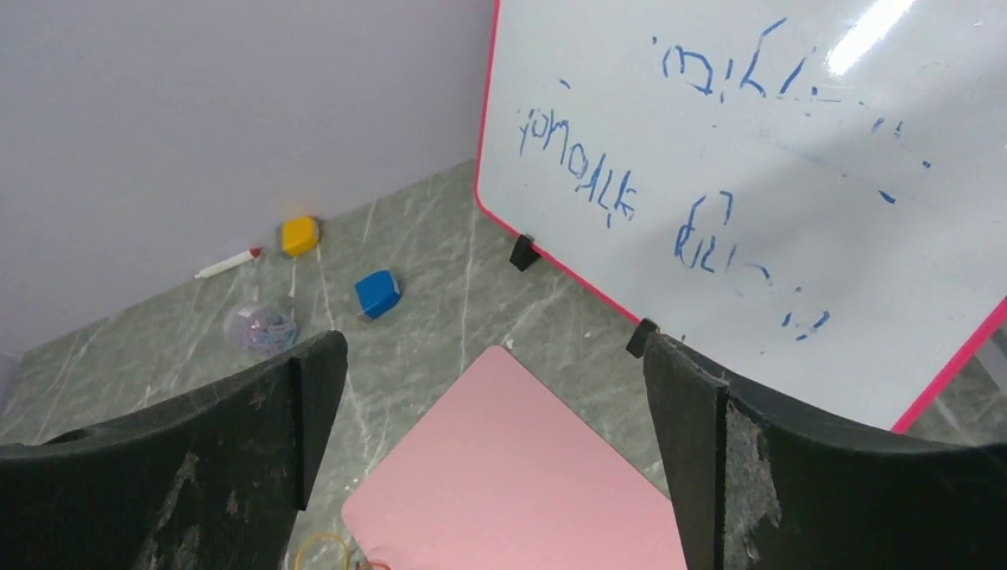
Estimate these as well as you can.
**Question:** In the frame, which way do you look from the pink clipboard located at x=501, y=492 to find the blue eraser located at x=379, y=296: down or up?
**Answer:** up

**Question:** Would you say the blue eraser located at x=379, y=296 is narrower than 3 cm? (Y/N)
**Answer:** N

